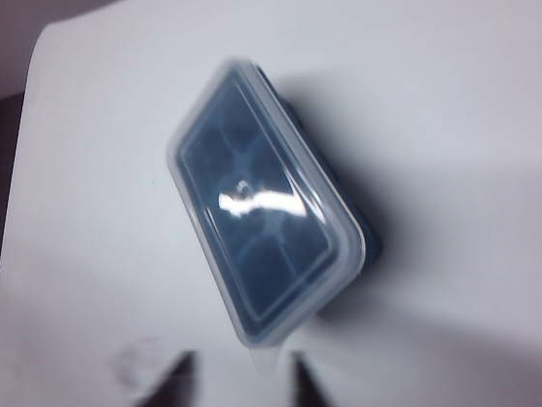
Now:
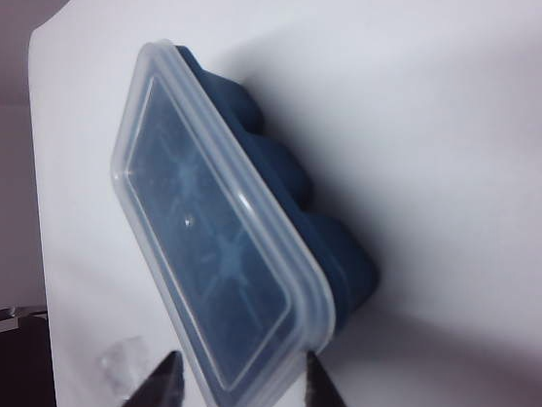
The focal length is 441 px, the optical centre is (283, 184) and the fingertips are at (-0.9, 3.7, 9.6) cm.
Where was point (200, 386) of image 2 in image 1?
[232, 319]
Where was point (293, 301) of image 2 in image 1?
[332, 242]
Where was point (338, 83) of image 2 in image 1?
[367, 105]
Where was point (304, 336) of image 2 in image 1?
[339, 270]
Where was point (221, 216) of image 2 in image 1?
[271, 189]
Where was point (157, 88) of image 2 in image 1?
[230, 90]
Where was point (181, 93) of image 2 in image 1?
[256, 96]
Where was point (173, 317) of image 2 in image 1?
[213, 268]
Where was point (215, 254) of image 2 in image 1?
[261, 216]
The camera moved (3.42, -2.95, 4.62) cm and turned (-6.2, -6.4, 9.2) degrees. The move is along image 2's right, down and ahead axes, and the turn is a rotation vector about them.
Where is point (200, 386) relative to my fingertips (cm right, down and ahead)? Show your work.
Match in image 1: (232, 319)
Lens distortion: small
With the camera's turn undone = (232, 319) rotated by (6.2, 6.4, -9.2) degrees = (300, 270)
Disparity in y = 270 - 386 = -116 px
Pixels from centre = 270 - 184 = 86 px
Depth = (focal length × move down - pixels from centre × move ahead) / disparity = (441 × (-2.95) - 86 × 4.62) / (-116) = (-1300.95 - 397.32) / (-116) = -1698.27 / (-116) = 14.6 cm
Right of the camera = (x - centre x) × depth / focal length = (200 - 283) × 14.6 / 441 = -2.7 cm
Down from the camera = (y - centre y) × depth / focal length = (386 - 184) × 14.6 / 441 = 6.7 cm
From the fingertips = (right, down, depth) - fingertips = (-2.7, 6.7, 14.6) - (-0.9, 3.7, 9.6) = (-1.8, 3.0, 5.0) cm
Between the fingers? no
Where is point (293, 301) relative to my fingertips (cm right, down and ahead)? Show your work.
Match in image 1: (332, 242)
Lens distortion: small
With the camera's turn undone = (332, 242) rotated by (6.2, 6.4, -9.2) degrees = (387, 182)
Disparity in y = 182 - 301 = -119 px
Pixels from centre = 182 - 184 = -2 px
Depth = (focal length × move down - pixels from centre × move ahead) / disparity = (441 × (-2.95) - (-2) × 4.62) / (-119) = (-1300.95 - (-9.24)) / (-119) = -1291.71 / (-119) = 10.9 cm
Right of the camera = (x - centre x) × depth / focal length = (293 - 283) × 10.9 / 441 = 0.2 cm
Down from the camera = (y - centre y) × depth / focal length = (301 - 184) × 10.9 / 441 = 2.9 cm
From the fingertips = (right, down, depth) - fingertips = (0.2, 2.9, 10.9) - (-0.9, 3.7, 9.6) = (1.1, -0.8, 1.3) cm
Between the fingers? no
